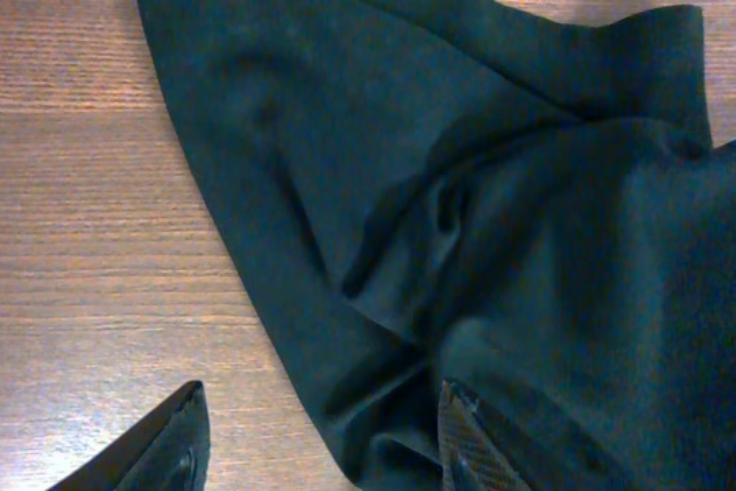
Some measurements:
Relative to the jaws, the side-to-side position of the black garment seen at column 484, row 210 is 78mm to the right.
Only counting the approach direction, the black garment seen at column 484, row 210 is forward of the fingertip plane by 131mm.
